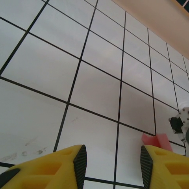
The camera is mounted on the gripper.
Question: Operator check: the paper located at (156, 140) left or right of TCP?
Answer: right

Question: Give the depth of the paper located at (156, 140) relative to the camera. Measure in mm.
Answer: 318

